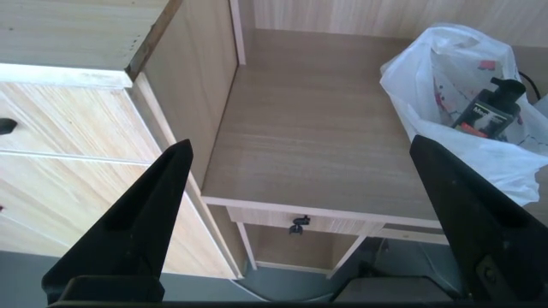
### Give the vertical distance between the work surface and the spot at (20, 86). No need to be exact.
227 millimetres.

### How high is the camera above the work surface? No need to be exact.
405 millimetres.

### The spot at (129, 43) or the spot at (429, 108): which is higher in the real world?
The spot at (129, 43).

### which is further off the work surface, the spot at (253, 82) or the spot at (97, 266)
The spot at (97, 266).

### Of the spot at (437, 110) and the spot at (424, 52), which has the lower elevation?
The spot at (437, 110).

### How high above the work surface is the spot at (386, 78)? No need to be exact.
66 millimetres.

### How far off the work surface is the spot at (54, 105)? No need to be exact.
205 millimetres.

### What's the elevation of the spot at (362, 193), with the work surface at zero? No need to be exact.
0 millimetres.

